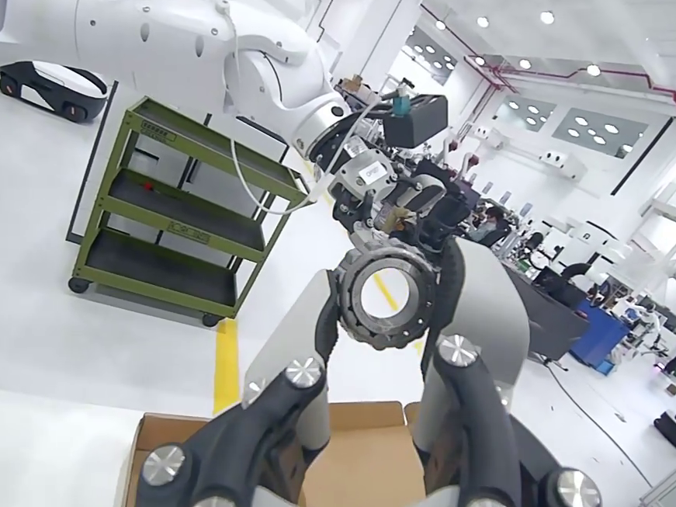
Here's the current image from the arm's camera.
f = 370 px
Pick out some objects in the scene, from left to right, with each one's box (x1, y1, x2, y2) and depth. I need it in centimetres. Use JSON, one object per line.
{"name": "green utility cart", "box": [68, 99, 307, 327], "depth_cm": 148.9}
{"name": "blue partition panel", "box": [570, 301, 629, 369], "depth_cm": 409.3}
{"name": "white humanoid robot", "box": [633, 304, 664, 356], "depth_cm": 597.5}

